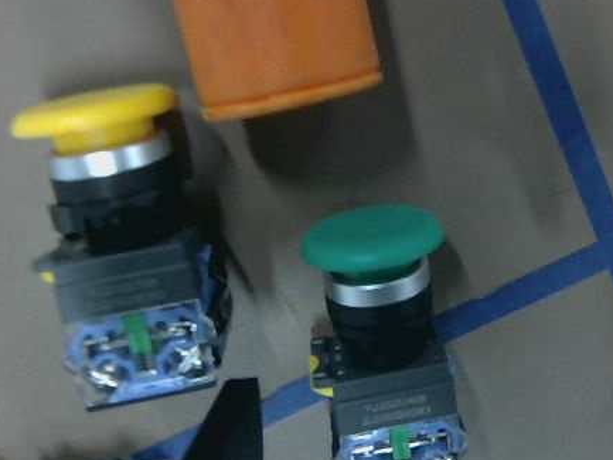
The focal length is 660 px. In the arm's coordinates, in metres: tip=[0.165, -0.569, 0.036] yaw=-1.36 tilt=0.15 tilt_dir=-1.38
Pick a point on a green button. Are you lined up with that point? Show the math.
Green button: at (378, 300)
Spot straight below the gripper: (440, 357)
Offset right in the picture ≈ -0.017 m
Offset up in the picture ≈ 0.018 m
Picture right, in the arm's axes = (cos(yaw), sin(yaw)) = (cos(-1.36), sin(-1.36)) = (0.209, -0.978)
Picture up, in the arm's axes = (-sin(yaw), cos(yaw)) = (0.978, 0.209)
Move = offset right × picture right + offset up × picture up = -0.017 × (0.209, -0.978) + 0.018 × (0.978, 0.209) = (0.014, 0.020) m
Goal = tip + move = (0.165, -0.569) + (0.014, 0.020) = (0.179, -0.549) m
Distance to move = √(0.014² + 0.020²) = 0.024 m
Lined up (within 0.02 m)? 0.024 ≥ 0.02, so no
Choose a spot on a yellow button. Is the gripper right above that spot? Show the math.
Yellow button: at (112, 222)
Spot straight below the gripper: (440, 357)
Offset right in the picture ≈ -0.081 m
Offset up in the picture ≈ 0.042 m
Picture right, in the arm's axes = (cos(yaw), sin(yaw)) = (cos(-1.36), sin(-1.36)) = (0.209, -0.978)
Picture up, in the arm's axes = (-sin(yaw), cos(yaw)) = (0.978, 0.209)
Move = offset right × picture right + offset up × picture up = -0.081 × (0.209, -0.978) + 0.042 × (0.978, 0.209) = (0.024, 0.088) m
Goal = tip + move = (0.165, -0.569) + (0.024, 0.088) = (0.189, -0.481) m
Distance to move = √(0.024² + 0.088²) = 0.091 m
Lined up (within 0.02 m)? 0.091 ≥ 0.02, so no
